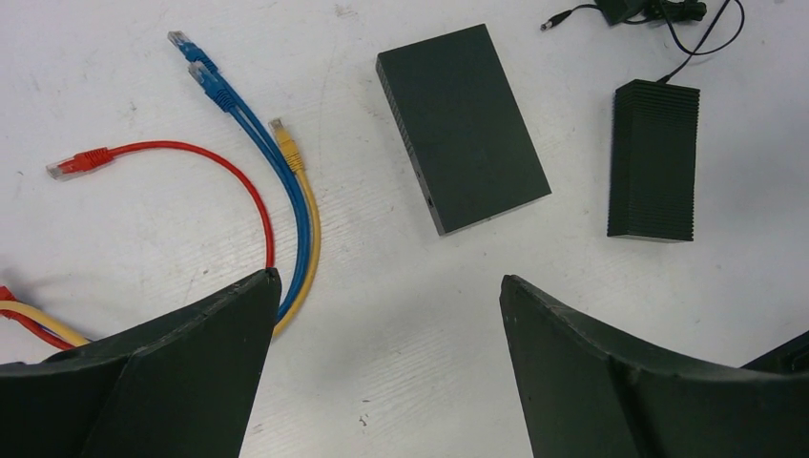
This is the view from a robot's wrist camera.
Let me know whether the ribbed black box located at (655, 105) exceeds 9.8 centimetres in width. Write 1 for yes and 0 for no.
0

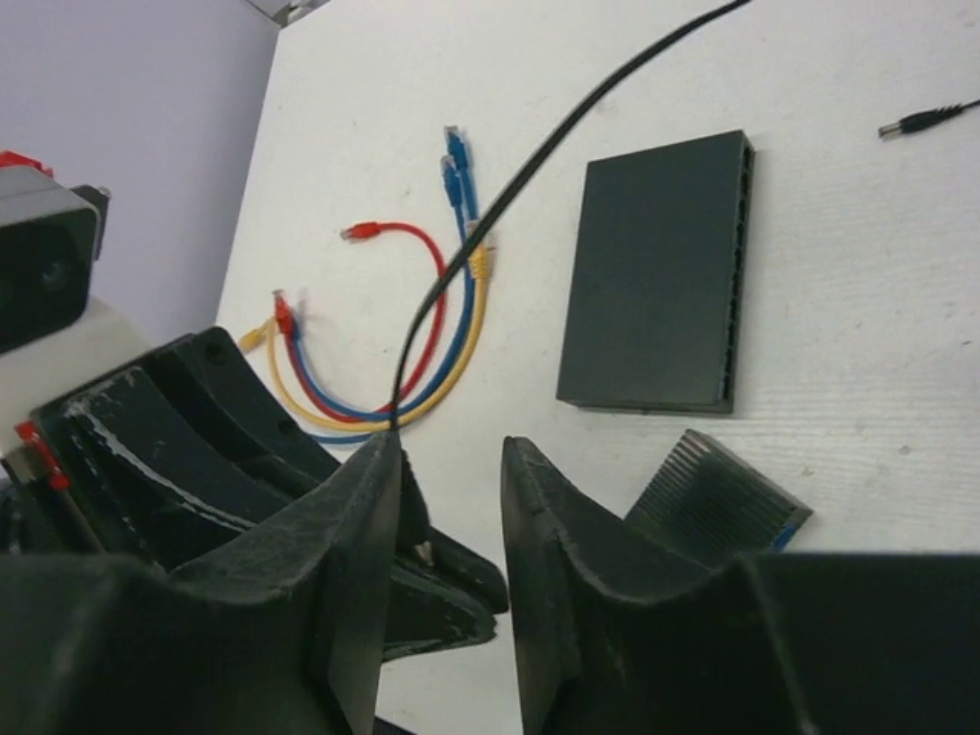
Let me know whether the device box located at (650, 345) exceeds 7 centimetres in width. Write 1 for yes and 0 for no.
1

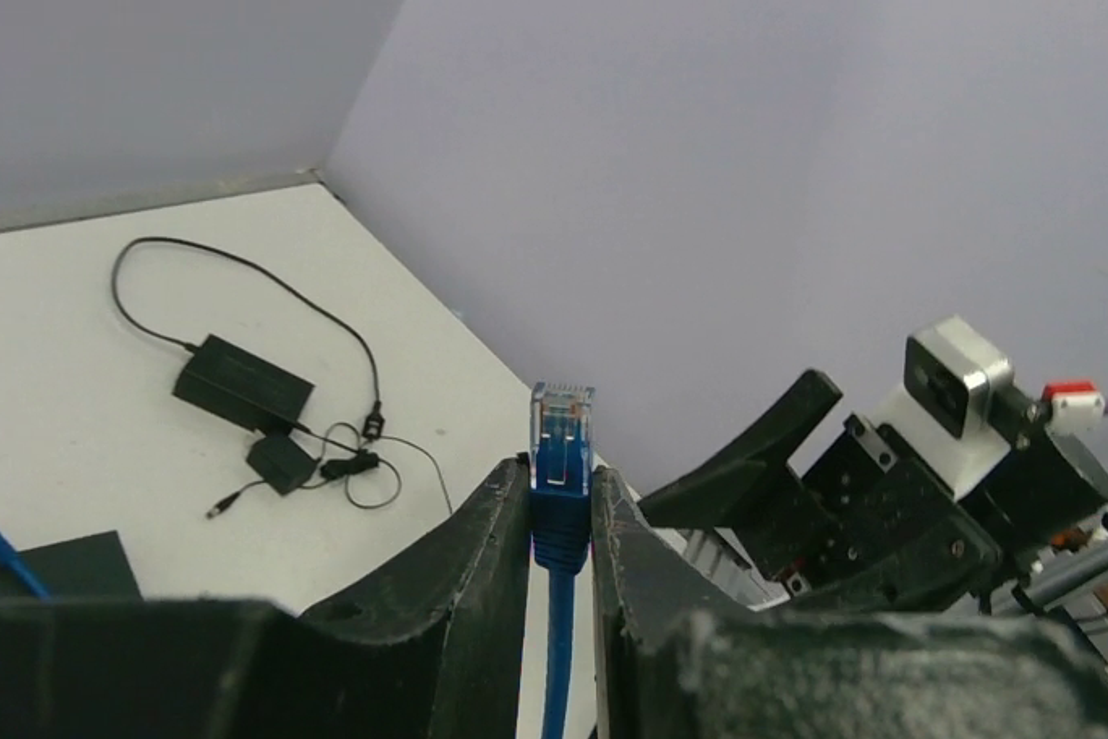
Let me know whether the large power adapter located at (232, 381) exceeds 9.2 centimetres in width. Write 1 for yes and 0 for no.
0

